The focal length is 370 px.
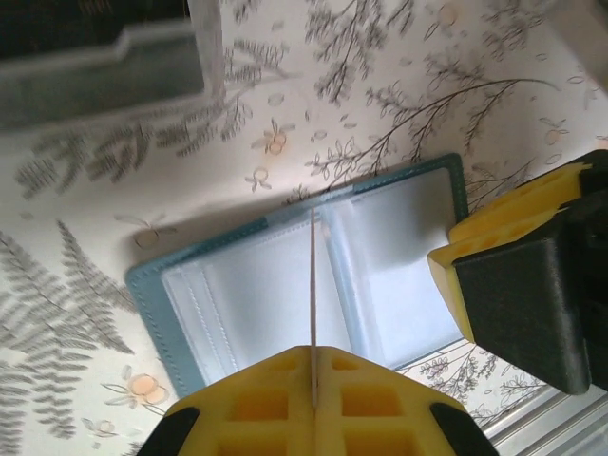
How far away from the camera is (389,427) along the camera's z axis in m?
0.06

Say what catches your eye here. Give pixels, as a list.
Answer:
- clear plastic tray (104, 80)

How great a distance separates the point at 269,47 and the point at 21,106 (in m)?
0.09

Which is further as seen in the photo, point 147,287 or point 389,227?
point 389,227

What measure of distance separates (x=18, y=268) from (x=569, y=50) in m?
0.27

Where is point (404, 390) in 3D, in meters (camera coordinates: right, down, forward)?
(0.018, 0.030, 0.067)

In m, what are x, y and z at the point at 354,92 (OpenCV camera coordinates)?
(0.020, -0.058, 0.158)

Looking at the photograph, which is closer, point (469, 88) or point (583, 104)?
point (469, 88)

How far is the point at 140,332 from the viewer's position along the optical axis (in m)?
0.16

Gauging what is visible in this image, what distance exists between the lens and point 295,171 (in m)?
0.16

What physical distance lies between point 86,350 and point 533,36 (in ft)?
0.81

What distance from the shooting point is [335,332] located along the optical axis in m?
0.18

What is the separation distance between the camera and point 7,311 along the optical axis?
13.8 cm

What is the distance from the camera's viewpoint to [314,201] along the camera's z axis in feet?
0.53

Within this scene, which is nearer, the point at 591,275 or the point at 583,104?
the point at 591,275

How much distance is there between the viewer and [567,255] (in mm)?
105

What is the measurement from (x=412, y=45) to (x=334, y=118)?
0.157ft

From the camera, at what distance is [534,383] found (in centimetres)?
24.4
